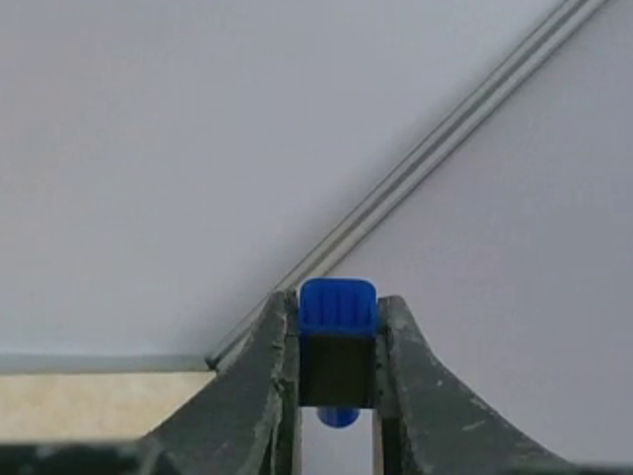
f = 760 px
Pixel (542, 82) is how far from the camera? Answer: 87.8 centimetres
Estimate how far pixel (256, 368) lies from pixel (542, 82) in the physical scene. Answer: 84.5 centimetres
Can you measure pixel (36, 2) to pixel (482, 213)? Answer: 57.3 centimetres
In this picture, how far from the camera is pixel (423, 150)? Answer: 91.7 centimetres
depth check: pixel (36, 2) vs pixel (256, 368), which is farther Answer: pixel (36, 2)
